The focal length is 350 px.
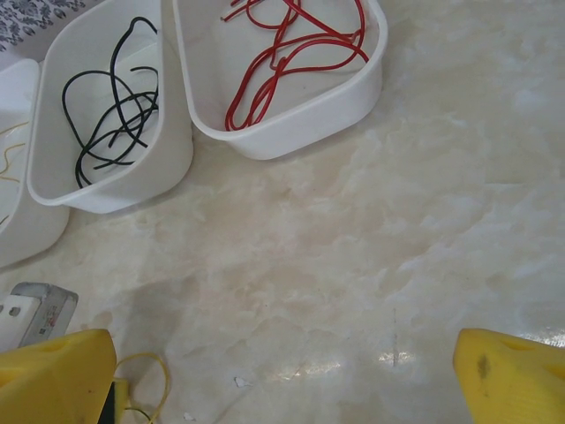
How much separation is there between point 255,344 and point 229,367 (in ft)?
0.09

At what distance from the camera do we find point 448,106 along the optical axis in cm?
27.2

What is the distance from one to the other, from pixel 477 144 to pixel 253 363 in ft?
0.77

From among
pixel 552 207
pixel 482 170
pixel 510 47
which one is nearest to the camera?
pixel 552 207

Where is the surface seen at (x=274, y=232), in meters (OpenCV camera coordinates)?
(-0.006, 0.014, 0.292)

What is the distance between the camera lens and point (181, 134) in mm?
310

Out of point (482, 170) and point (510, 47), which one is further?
point (510, 47)

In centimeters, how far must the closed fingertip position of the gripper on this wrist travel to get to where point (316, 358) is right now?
16.9

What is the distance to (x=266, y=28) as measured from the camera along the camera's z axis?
1.213 ft

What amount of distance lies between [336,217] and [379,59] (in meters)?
0.12

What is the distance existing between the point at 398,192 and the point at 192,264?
0.19 meters

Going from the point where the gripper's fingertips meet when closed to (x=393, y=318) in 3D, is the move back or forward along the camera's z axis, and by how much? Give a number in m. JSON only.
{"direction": "forward", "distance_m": 0.144}

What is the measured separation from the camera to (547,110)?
0.24m

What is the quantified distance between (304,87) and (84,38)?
0.945ft

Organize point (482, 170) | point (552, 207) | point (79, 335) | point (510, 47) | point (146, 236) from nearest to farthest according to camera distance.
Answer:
point (79, 335) < point (552, 207) < point (482, 170) < point (510, 47) < point (146, 236)

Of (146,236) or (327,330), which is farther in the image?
(146,236)

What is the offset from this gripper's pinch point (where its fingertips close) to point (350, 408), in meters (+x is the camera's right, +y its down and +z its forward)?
(0.045, 0.093, 0.135)

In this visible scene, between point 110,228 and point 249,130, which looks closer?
point 249,130

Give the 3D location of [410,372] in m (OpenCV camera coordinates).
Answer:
(0.083, 0.101, 0.224)

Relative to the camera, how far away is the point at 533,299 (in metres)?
0.21

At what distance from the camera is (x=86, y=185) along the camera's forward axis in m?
0.38

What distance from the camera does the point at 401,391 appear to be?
22.1 centimetres

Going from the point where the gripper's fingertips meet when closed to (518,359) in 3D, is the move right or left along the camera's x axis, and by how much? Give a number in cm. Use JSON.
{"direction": "right", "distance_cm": 4.9}

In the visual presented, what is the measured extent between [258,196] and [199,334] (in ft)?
0.41

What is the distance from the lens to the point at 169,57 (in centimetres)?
32.3

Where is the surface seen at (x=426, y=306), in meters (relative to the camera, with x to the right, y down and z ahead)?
(0.097, 0.061, 0.233)

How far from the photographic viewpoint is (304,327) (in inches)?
10.14
